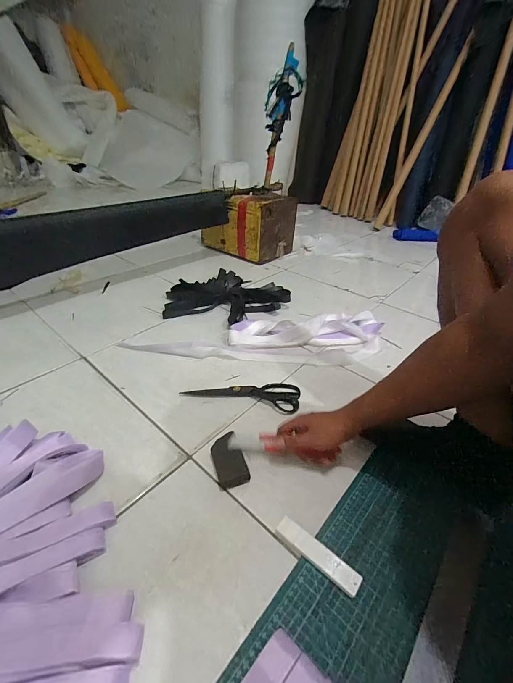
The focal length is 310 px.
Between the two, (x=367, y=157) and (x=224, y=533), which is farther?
(x=367, y=157)

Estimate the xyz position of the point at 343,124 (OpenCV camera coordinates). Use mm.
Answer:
(539, -1340, 1911)

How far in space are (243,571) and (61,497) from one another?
27.2 cm

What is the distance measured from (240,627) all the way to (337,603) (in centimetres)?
11.5

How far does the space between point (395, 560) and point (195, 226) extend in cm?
108.8

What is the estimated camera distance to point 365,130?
6.600ft

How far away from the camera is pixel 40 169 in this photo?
2.223m

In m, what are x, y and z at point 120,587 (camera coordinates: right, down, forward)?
(-0.160, 0.287, 0.361)

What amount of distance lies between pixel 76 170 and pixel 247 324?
2.302 m

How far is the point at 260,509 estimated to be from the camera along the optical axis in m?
0.456

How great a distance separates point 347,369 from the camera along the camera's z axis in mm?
729

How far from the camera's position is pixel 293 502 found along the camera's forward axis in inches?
18.43

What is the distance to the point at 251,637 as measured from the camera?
34.0cm

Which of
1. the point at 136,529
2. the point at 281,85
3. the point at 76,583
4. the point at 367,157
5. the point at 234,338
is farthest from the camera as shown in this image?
the point at 367,157

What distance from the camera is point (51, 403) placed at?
587mm

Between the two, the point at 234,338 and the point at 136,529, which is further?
the point at 234,338

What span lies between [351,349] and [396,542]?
0.449 m

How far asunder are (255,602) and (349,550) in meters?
0.135

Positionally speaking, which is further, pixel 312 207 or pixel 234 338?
pixel 312 207

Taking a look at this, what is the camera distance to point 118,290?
38.56 inches

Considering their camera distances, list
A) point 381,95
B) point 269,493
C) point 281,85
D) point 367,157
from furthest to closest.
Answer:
1. point 367,157
2. point 381,95
3. point 281,85
4. point 269,493

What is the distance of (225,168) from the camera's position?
211.1 cm

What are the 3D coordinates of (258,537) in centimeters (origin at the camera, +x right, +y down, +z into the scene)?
(0.3, 27.4, 43.1)
